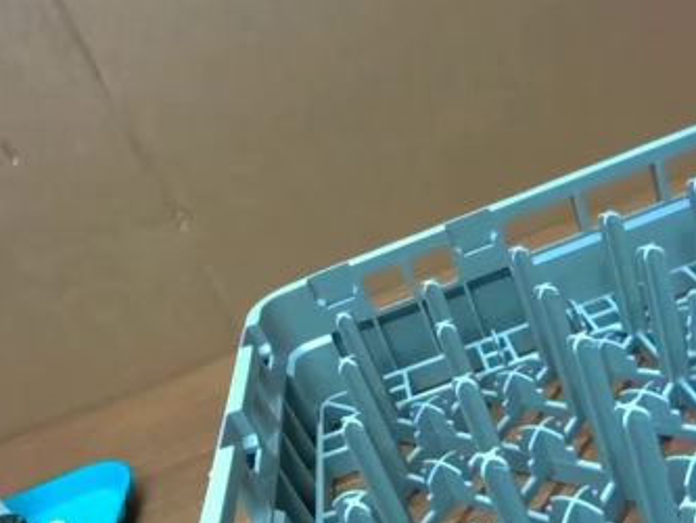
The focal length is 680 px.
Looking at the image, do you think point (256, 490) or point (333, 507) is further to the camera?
point (333, 507)

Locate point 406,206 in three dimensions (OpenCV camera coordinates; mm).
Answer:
(52, -48, 608)

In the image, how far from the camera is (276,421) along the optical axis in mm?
374

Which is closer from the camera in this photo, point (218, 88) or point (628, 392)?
point (628, 392)

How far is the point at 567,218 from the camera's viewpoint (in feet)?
2.033

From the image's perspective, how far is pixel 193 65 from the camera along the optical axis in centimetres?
55.8

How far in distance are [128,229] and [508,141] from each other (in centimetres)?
34.1

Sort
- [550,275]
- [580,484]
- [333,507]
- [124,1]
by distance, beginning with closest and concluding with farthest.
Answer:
[580,484] < [333,507] < [550,275] < [124,1]

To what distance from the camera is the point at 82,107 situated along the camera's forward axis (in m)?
0.566

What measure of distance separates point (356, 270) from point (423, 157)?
0.188 meters

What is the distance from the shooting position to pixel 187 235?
24.02 inches

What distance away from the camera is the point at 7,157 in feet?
1.900

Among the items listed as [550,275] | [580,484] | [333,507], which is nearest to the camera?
[580,484]

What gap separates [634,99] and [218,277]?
395mm

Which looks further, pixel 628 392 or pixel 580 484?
pixel 628 392

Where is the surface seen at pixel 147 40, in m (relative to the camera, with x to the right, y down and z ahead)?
(-0.158, -0.174, 0.549)

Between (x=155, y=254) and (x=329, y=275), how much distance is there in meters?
0.236

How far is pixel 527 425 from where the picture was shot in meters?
0.385

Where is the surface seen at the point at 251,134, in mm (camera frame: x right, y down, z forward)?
(-80, -105, 579)

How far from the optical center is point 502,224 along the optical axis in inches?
16.89

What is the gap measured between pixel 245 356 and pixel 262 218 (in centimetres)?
24.5

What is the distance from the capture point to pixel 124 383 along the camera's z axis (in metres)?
0.663
